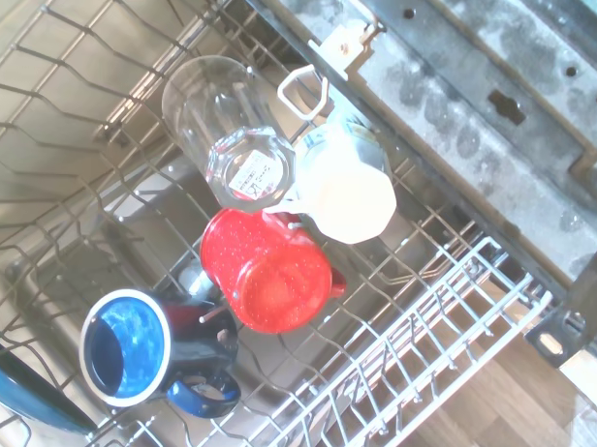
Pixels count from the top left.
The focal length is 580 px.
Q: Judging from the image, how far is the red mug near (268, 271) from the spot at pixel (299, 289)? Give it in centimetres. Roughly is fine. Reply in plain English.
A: Straight-line distance, the red mug near (268, 271) to the spot at pixel (299, 289): 3 cm.
